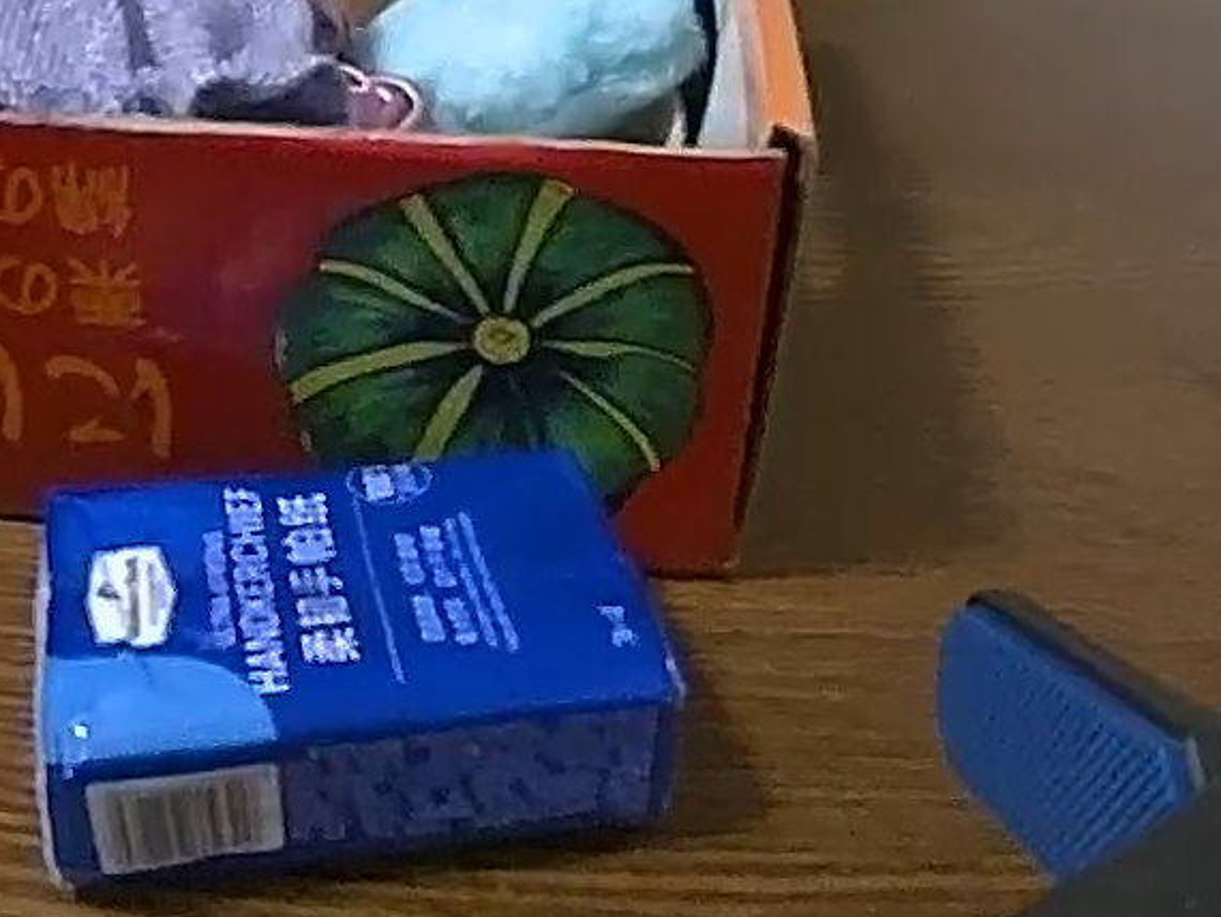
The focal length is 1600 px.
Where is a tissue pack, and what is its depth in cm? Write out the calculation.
Location: (343, 660)
Edges: (36, 695), (672, 639)
Size in pixels = √((672 − 36)² + (695 − 639)²) = 638 px
True size ≈ 7.4 cm
Depth = focal length × true size / size in pixels = 1600 × 7.4 / 638 = 18.6 cm
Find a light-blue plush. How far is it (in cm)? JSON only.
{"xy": [540, 18], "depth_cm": 32.6}
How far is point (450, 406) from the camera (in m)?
0.221
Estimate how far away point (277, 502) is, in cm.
20.7
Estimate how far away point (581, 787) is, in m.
0.178
